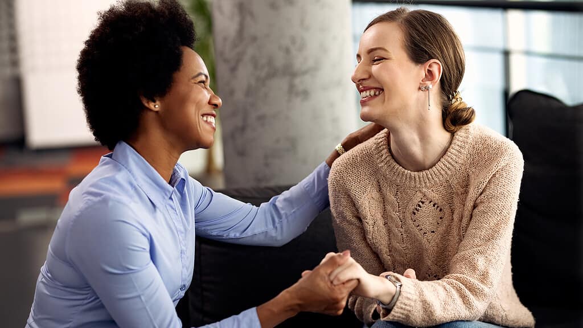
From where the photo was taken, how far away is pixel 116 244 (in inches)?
54.7

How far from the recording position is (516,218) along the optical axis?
2107 millimetres

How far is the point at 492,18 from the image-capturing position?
3348 millimetres

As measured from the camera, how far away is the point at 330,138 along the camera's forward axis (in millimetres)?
2479

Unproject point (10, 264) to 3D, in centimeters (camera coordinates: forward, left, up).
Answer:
(441, 193, -69)

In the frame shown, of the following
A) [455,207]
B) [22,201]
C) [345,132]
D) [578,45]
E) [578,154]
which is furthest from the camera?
[22,201]

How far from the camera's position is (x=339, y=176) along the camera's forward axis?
183 cm

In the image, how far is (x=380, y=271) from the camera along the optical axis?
1.82 m

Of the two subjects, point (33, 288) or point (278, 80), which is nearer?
point (278, 80)

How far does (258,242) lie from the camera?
1957mm

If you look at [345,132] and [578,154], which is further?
[345,132]

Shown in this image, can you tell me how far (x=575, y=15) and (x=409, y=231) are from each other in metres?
2.14

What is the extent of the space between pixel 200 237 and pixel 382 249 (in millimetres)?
585

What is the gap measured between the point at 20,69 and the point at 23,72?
0.05 meters

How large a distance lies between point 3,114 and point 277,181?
5216 mm

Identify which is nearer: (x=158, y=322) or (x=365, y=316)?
(x=158, y=322)

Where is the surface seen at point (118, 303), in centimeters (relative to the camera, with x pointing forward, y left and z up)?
(141, 38, -31)

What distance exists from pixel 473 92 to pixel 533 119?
1.46 metres

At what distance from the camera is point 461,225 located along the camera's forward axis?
1708 millimetres

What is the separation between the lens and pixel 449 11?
135 inches

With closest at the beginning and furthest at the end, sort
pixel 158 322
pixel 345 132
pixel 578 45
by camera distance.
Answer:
pixel 158 322, pixel 345 132, pixel 578 45

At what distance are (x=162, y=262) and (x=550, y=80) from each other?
2531 millimetres

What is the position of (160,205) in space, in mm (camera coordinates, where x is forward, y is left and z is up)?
(1562, 320, -101)
